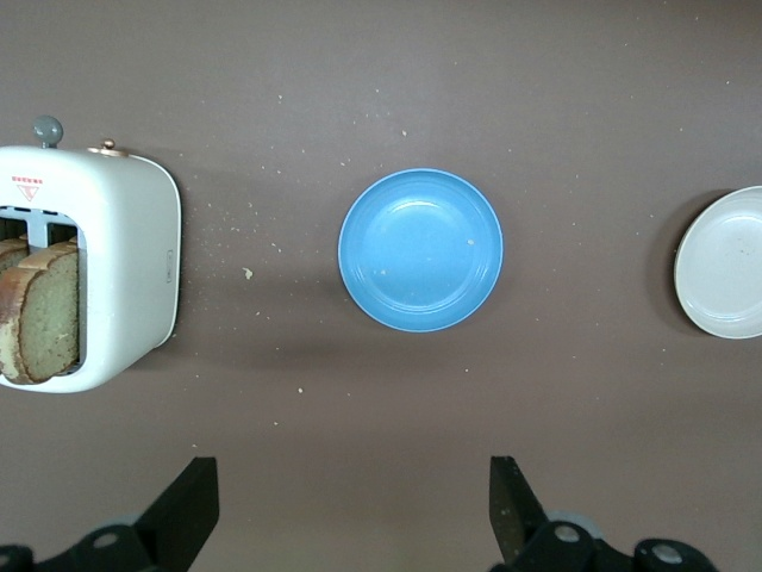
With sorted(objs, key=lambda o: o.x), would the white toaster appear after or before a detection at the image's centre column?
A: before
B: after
A
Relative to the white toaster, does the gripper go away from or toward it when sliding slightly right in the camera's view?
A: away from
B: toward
A
